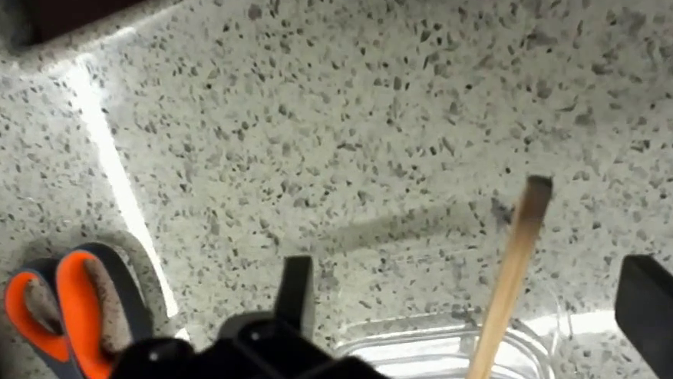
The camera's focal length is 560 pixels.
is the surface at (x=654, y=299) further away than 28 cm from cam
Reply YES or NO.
NO
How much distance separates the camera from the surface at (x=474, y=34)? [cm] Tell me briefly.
Its depth is about 20.7 cm.
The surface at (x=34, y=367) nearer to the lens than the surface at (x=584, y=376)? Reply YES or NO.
NO
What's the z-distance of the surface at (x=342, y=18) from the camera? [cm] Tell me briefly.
I'd estimate 22.0 cm.
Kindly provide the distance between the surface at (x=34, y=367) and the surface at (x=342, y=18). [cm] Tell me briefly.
About 25.3 cm.
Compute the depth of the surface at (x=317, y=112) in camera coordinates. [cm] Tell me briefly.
About 23.2 cm from the camera.
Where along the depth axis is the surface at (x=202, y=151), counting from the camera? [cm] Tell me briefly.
25.2 cm, roughly.
